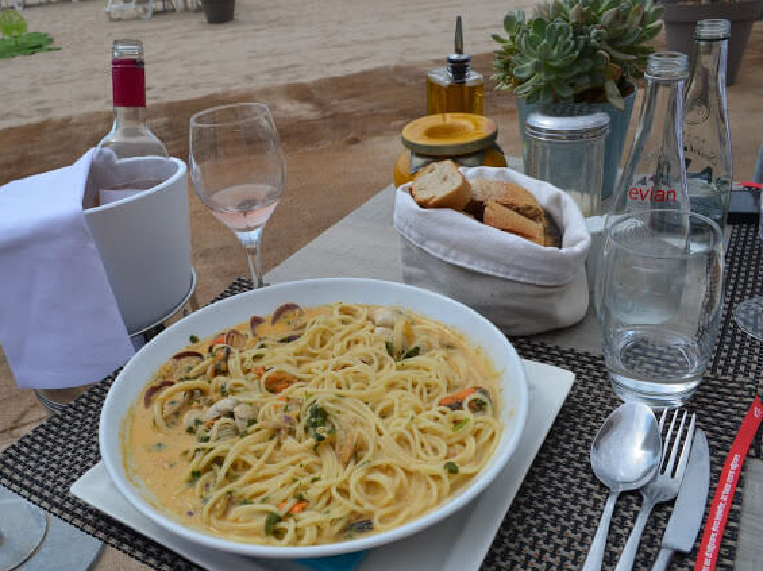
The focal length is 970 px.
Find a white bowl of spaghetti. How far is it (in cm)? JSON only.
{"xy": [315, 416], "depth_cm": 61.6}
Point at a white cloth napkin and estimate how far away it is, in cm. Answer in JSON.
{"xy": [46, 281], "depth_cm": 74.1}
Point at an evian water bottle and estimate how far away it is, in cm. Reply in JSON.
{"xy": [651, 197], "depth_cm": 78.2}
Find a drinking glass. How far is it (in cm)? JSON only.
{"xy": [659, 304], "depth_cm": 68.4}
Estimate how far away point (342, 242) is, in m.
0.916
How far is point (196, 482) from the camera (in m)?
0.592
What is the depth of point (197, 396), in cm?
65.9
